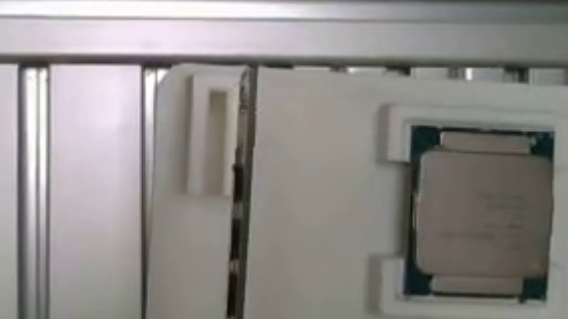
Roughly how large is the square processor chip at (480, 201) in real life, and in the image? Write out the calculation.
Physical size ≈ 5.0 cm
Edge pixels: (475, 295), (484, 130)
Apparent size = √((484 - 475)² + (295 - 130)²) = 165 px
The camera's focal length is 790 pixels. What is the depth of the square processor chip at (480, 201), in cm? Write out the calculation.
Depth = focal length · physical size / apparent size = 790 · 5.0 / 165 = 23.9 cm
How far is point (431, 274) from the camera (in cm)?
23.7
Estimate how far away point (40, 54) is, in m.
0.251
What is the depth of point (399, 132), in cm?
23.9
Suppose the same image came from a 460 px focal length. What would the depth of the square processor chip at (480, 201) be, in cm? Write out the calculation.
Depth = focal length · physical size / apparent size = 460 · 5.0 / 165 = 13.9 cm
